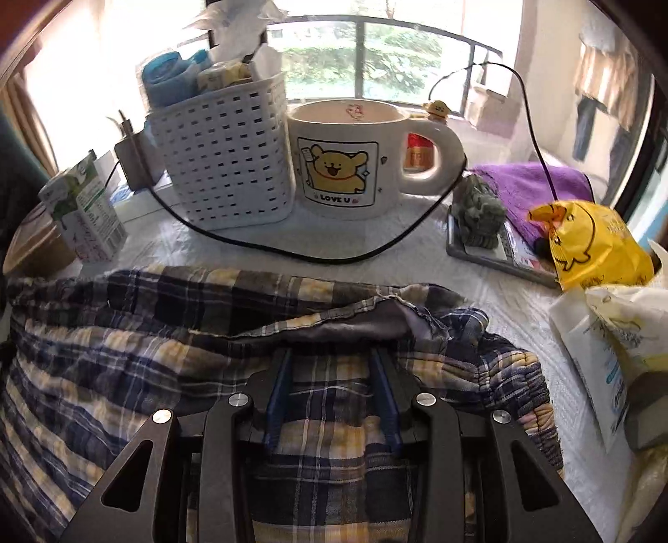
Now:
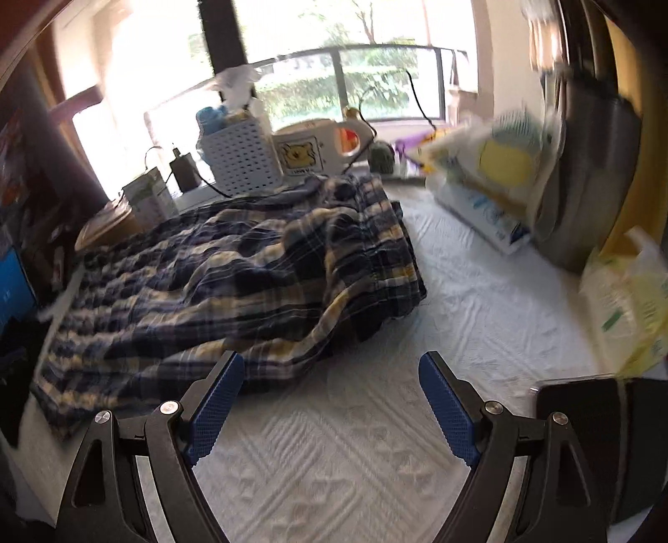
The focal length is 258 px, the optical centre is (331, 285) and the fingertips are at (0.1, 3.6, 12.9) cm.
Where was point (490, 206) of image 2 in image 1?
[618, 377]
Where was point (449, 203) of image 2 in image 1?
[577, 357]
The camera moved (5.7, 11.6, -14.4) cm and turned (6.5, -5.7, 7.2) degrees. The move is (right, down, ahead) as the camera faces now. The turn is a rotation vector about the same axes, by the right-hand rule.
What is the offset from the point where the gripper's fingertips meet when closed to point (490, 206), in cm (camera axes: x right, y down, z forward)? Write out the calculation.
In image 1: (618, 377)
Lens distortion: too large to triangulate
Depth by eye ≈ 19.7 cm
Right of the camera ≈ 14.6 cm
Down from the camera ≈ -7.4 cm
From the fingertips = (right, down, depth) - fingertips = (14.6, -7.4, 19.7) - (0.1, 3.6, 12.9) = (14.5, -11.0, 6.8) cm
Would closing now pinch that exact spot? no
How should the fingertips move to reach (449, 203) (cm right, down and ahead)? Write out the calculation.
In image 1: (577, 357)
Lens distortion: too large to triangulate
Depth by eye ≈ 22.8 cm
Right of the camera ≈ 11.7 cm
Down from the camera ≈ -8.2 cm
From the fingertips = (right, down, depth) - fingertips = (11.7, -8.2, 22.8) - (0.1, 3.6, 12.9) = (11.6, -11.8, 9.9) cm
Would closing now pinch that exact spot? no
